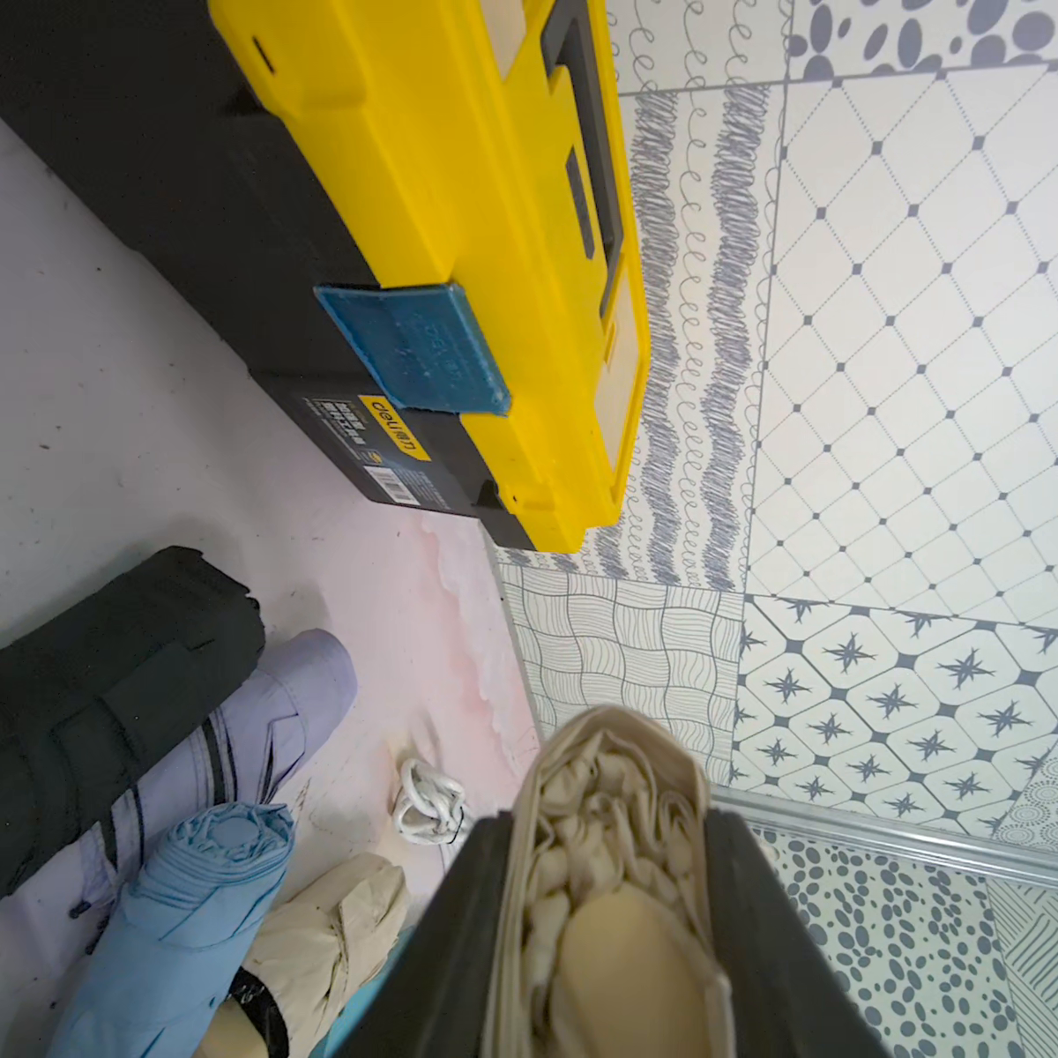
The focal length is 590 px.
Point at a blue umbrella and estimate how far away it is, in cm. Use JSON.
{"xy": [192, 909], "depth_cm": 22.1}
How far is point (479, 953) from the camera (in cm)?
7.4
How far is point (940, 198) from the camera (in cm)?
37.3
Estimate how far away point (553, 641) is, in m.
0.748
